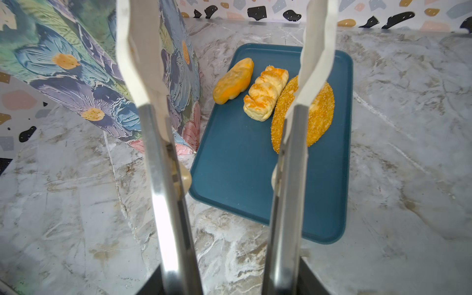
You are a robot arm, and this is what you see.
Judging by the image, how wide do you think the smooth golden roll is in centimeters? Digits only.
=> 5.3
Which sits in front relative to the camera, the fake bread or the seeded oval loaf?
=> seeded oval loaf
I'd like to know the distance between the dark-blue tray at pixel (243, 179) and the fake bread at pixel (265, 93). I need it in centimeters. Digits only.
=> 15.8
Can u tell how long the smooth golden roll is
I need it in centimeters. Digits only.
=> 12.1
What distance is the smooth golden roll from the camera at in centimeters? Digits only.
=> 34.1
